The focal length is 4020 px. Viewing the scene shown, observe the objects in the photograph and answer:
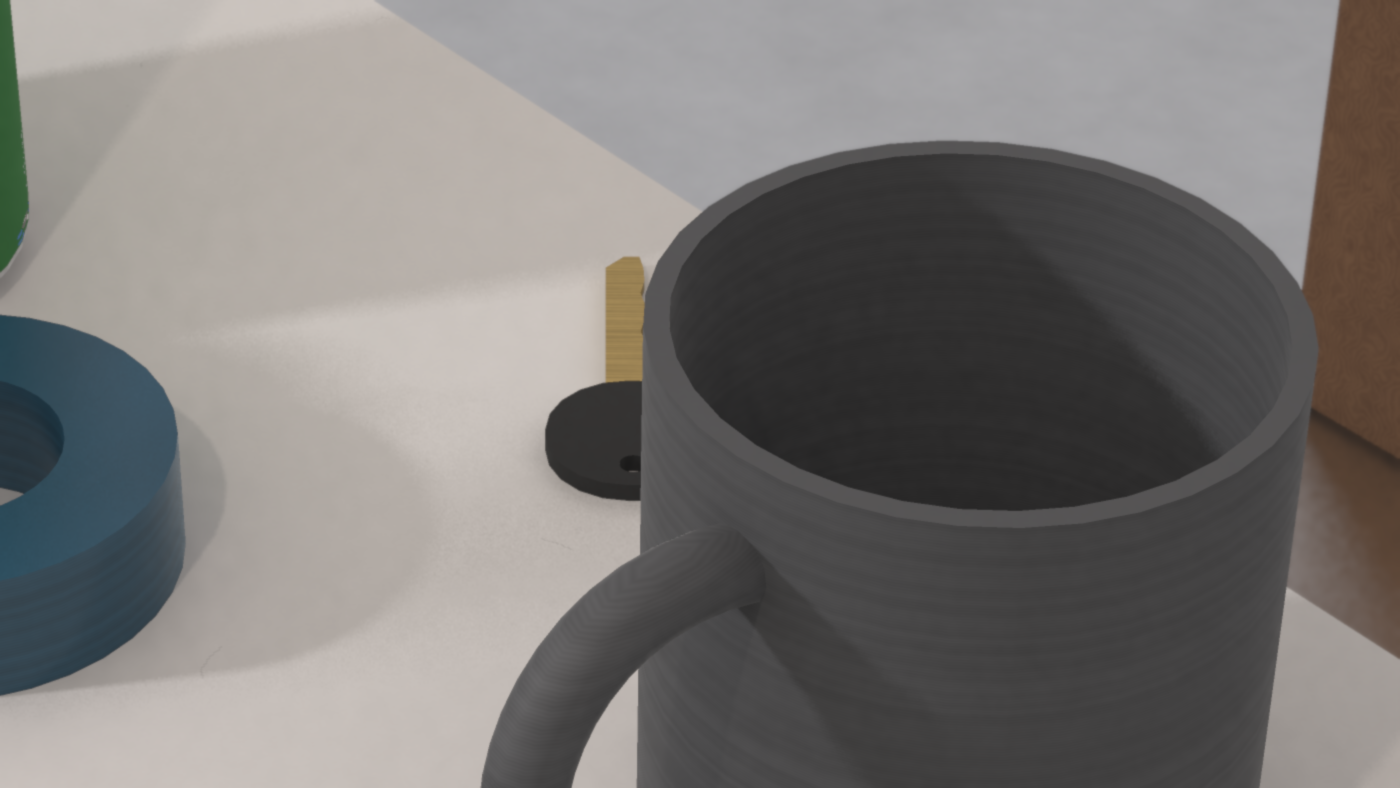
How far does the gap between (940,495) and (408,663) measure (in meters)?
0.07

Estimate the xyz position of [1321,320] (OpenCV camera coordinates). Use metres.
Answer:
(0.324, -0.038, 2.095)

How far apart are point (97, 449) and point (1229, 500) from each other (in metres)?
0.17

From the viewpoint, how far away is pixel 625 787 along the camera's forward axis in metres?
0.52

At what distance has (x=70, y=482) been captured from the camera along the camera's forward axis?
53.6 cm

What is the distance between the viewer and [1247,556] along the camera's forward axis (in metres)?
0.45

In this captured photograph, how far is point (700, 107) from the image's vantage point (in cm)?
236.5

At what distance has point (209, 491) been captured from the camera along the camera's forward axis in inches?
22.30

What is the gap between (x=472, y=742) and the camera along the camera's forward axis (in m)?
0.52

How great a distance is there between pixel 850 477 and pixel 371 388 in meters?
0.10

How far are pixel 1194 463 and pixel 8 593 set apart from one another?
0.504ft

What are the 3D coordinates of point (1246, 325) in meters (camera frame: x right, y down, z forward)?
(0.066, -0.008, 0.482)

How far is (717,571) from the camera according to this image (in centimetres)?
44.4

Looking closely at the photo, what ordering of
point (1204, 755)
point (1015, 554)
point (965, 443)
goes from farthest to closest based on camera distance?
point (965, 443), point (1204, 755), point (1015, 554)

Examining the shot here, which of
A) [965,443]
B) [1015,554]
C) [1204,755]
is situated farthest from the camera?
[965,443]

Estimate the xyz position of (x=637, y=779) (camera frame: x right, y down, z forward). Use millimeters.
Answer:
(-8, 48, 503)

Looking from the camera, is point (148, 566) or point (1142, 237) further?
point (148, 566)

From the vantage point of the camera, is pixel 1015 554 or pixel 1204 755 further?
pixel 1204 755

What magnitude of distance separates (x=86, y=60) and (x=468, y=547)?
0.476ft

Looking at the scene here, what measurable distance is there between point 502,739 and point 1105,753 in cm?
7.0

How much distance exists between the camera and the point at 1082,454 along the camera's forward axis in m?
0.52

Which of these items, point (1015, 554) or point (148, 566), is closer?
point (1015, 554)

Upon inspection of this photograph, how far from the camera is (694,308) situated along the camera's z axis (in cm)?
48.2
